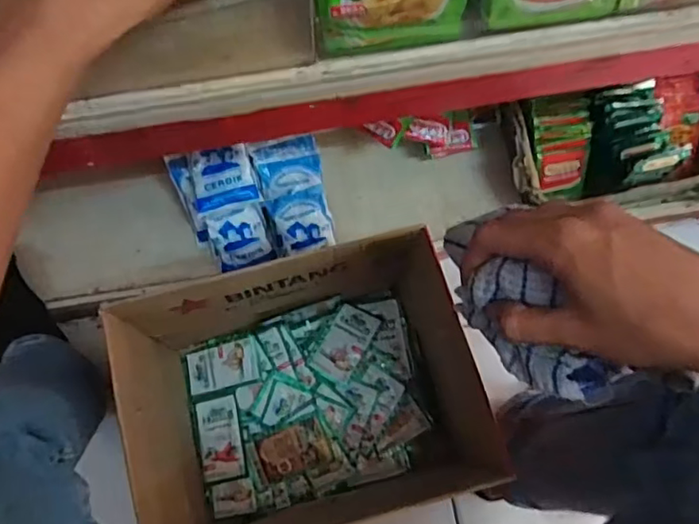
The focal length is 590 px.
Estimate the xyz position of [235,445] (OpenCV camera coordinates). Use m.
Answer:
(-0.145, 0.232, 0.745)

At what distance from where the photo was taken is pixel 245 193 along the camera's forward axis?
2.303 feet

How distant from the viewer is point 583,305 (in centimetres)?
29.6

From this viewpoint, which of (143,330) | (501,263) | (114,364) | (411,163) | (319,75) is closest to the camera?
(501,263)

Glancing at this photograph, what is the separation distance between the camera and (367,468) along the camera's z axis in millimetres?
730

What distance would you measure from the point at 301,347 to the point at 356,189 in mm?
232

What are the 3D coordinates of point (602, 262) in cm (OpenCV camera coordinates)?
(12.3, 0.0, 28.8)

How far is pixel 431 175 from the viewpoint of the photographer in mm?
812

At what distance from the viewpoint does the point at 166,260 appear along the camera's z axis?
802 millimetres

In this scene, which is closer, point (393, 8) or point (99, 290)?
point (393, 8)

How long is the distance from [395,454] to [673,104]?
578 millimetres

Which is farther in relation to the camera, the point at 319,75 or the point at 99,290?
the point at 99,290

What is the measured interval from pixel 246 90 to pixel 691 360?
28.7cm

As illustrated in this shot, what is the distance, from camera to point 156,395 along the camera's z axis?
61.0cm

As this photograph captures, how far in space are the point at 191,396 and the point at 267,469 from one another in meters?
0.142

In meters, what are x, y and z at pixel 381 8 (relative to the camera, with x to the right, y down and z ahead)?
(0.018, -0.148, 0.340)

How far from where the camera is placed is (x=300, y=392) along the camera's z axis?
2.475 ft

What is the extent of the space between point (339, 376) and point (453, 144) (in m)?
0.339

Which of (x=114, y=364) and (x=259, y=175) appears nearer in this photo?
(x=114, y=364)

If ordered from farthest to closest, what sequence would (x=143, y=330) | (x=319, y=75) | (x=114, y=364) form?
(x=143, y=330) > (x=114, y=364) > (x=319, y=75)

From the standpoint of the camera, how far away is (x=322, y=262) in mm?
588

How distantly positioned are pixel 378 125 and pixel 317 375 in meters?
0.326

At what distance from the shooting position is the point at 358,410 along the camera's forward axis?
2.433 feet
